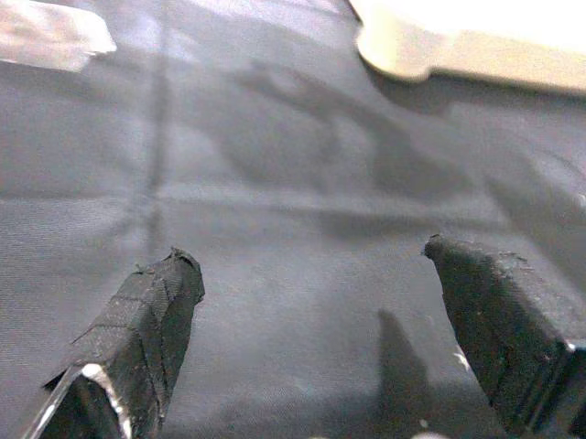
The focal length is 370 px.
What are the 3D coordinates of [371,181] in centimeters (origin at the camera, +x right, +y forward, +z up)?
(4.3, 21.4, 2.2)

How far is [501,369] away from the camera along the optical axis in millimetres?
73

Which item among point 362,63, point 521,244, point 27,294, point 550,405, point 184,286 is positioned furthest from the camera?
point 362,63

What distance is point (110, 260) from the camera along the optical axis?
5.52 inches

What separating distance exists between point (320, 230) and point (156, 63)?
14.7cm

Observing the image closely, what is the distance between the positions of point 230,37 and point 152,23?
53mm

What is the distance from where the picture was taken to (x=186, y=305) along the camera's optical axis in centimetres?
8.8

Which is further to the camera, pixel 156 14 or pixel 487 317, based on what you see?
pixel 156 14

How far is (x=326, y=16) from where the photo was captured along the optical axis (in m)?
0.32

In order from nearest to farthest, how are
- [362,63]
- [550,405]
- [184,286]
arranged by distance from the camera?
1. [550,405]
2. [184,286]
3. [362,63]

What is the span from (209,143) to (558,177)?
0.816 ft

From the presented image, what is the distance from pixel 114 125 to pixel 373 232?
141 mm

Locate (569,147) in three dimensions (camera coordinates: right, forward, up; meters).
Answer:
(0.223, 0.301, 0.059)

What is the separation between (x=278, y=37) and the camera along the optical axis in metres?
0.28

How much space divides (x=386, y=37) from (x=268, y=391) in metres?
0.24

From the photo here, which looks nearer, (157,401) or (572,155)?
(157,401)

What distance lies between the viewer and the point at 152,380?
7.2cm

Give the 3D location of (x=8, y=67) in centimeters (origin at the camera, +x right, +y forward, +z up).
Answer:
(-14.7, 18.9, 7.9)

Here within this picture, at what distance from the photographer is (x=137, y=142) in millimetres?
184

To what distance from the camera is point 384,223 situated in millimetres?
196

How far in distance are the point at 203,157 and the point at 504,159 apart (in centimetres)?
21.0

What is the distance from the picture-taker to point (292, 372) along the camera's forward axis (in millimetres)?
134

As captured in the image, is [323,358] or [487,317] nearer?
[487,317]
